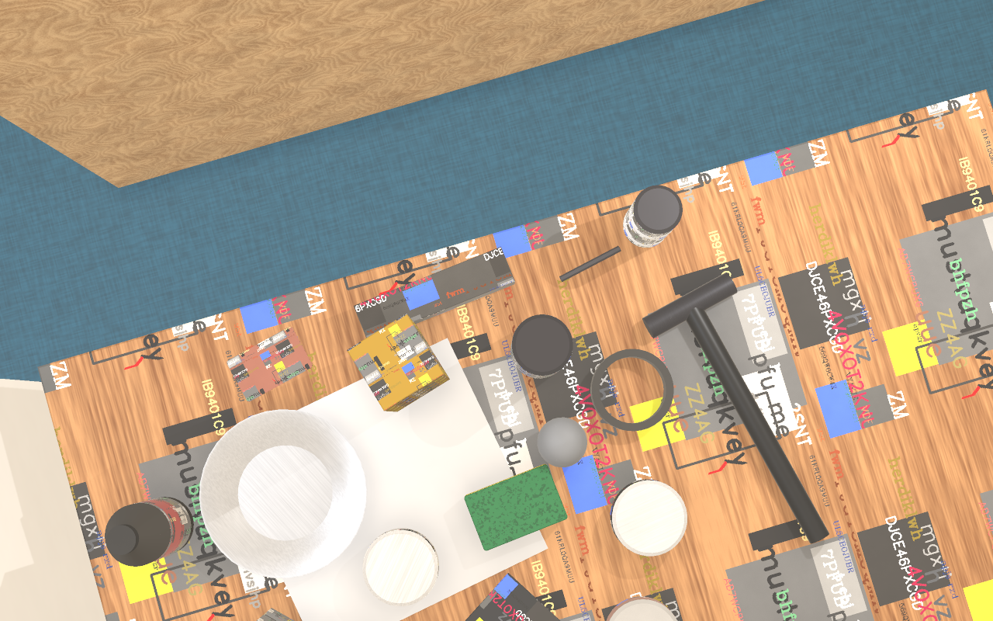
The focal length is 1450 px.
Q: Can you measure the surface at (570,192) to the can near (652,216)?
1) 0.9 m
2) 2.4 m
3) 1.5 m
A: 1)
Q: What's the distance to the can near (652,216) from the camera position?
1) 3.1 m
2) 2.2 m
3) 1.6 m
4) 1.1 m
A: 3)
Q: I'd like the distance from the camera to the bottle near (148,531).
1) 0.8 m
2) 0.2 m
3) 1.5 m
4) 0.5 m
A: 3)
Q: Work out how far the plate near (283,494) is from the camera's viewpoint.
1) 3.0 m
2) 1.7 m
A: 2)
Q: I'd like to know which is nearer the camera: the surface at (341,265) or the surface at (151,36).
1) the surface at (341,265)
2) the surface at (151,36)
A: 2)
